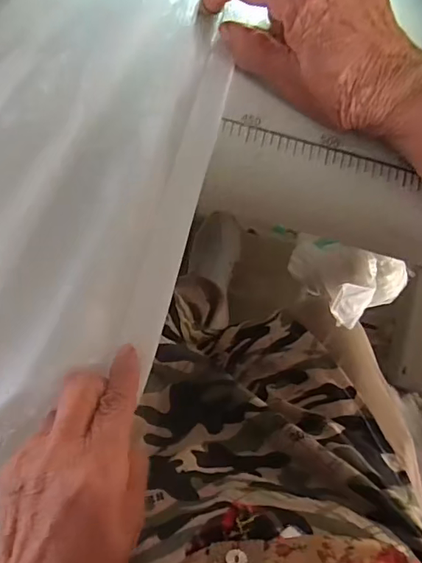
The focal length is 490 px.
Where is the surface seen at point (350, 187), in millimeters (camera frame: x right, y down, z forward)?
(83, -55, 312)

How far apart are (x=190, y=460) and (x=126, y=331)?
17.9 cm

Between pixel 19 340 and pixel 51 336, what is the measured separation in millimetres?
16

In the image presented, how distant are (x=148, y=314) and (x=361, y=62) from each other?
17.7cm

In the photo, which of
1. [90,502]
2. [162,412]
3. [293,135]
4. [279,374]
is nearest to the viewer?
[90,502]

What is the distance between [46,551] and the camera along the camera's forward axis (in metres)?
0.200

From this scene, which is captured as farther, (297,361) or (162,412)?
(297,361)

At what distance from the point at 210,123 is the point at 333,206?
9.1cm

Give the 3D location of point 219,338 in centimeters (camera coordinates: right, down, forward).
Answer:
(1.0, 7.8, 63.7)

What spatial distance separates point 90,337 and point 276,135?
0.164 m

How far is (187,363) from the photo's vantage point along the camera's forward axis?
1.528 feet

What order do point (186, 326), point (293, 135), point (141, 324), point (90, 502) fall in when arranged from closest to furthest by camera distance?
point (90, 502)
point (141, 324)
point (293, 135)
point (186, 326)

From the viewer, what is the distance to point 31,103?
250 millimetres

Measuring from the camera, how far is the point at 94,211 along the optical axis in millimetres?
266

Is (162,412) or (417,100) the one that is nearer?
(417,100)

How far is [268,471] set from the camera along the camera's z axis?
417mm

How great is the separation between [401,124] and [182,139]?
12.1 cm

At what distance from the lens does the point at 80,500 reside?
0.662 feet

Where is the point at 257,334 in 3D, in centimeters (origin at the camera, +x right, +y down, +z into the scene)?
(5.3, 6.6, 58.1)

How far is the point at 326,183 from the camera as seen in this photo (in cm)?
31.1

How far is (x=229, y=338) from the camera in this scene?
61.7 cm

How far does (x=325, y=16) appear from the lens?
27.5 cm

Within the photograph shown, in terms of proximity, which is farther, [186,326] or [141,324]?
[186,326]
